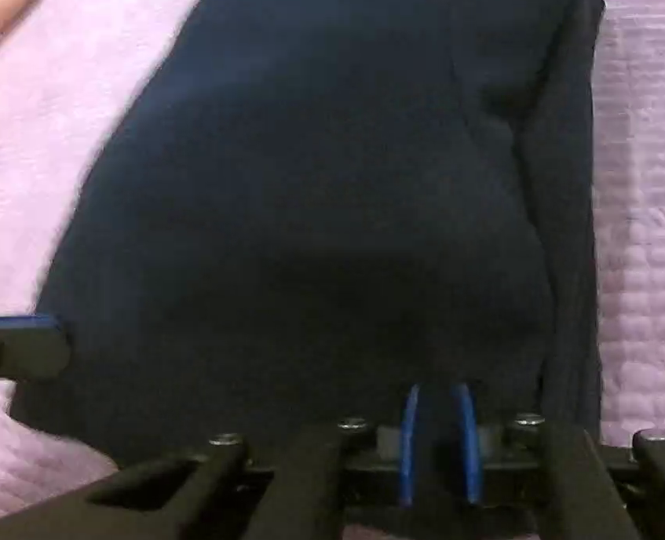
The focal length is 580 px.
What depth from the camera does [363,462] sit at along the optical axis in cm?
9.7

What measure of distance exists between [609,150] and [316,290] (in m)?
0.170

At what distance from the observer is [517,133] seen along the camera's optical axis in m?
0.200

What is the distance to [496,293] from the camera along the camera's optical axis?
0.606 feet

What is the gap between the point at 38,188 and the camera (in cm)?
41.9

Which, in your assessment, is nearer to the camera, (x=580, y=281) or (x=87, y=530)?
(x=87, y=530)

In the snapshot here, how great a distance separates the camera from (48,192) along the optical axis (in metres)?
0.411

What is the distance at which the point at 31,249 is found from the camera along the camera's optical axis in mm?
382

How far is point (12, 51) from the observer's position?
62.1cm

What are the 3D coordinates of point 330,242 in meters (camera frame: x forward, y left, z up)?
(0.195, 0.001, 0.009)

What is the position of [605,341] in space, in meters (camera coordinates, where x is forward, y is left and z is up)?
(0.202, -0.102, -0.028)

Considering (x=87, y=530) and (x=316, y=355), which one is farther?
(x=316, y=355)

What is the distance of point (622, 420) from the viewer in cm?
19.3

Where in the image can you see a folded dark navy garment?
[344, 114]

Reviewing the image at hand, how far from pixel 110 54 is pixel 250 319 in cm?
41.2

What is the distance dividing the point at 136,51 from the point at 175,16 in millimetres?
50

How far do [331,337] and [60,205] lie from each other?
29.5 cm

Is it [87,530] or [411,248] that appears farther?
[411,248]
